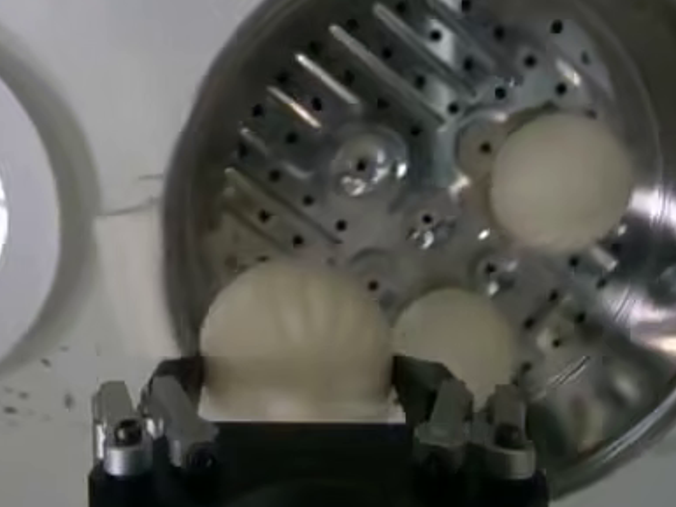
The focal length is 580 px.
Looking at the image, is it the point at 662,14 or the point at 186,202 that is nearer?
the point at 186,202

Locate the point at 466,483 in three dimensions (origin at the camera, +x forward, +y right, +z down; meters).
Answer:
(0.152, 0.032, 0.058)

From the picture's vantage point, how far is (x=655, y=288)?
0.37 meters

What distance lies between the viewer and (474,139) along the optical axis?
0.35 meters

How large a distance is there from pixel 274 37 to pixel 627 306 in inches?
10.55

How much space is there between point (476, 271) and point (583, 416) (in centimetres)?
9.9

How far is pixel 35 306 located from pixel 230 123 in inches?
9.86

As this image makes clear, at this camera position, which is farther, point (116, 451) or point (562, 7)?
point (562, 7)

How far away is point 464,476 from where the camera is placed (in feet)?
0.51

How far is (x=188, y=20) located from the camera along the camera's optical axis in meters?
0.43

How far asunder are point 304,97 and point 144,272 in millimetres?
132

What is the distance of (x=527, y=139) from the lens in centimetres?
32.9

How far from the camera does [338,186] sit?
34.4 cm

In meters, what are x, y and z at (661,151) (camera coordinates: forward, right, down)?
(0.361, 0.187, -0.060)

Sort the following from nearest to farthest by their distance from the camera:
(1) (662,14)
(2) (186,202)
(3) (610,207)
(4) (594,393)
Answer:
1. (2) (186,202)
2. (1) (662,14)
3. (3) (610,207)
4. (4) (594,393)

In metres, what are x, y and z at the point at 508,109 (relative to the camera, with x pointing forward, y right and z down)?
(0.346, 0.097, -0.083)

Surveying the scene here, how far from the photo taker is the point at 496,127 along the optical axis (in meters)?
0.35

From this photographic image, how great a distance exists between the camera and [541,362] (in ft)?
1.26

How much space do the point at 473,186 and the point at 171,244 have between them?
18.5 centimetres

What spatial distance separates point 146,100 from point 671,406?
39.9 centimetres

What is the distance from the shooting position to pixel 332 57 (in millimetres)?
322

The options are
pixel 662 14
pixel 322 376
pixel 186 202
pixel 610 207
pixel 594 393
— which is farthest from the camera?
pixel 594 393

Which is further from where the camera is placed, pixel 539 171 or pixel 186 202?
pixel 539 171
